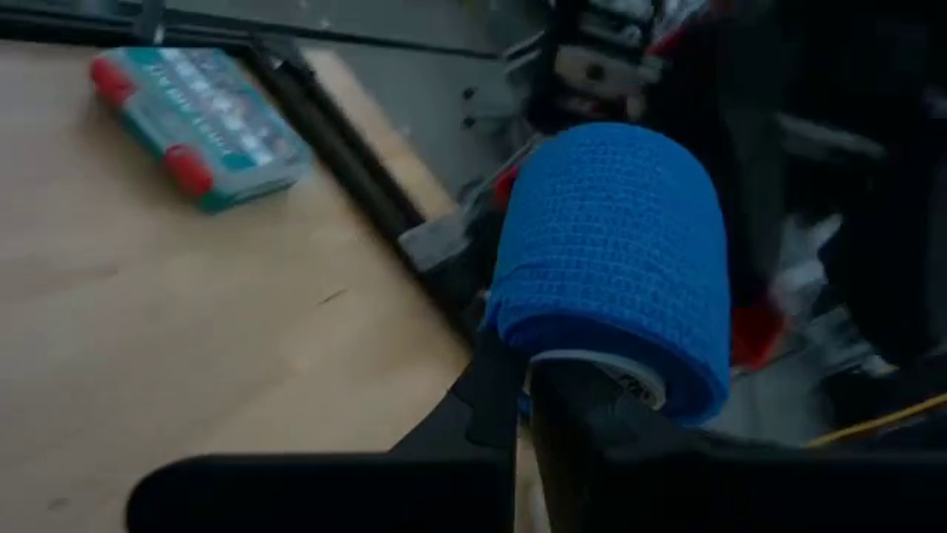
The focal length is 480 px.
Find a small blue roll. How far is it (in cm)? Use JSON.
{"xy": [610, 287], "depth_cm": 8.7}
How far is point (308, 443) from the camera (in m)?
0.36
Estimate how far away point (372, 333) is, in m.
0.46
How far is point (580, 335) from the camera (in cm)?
8.8
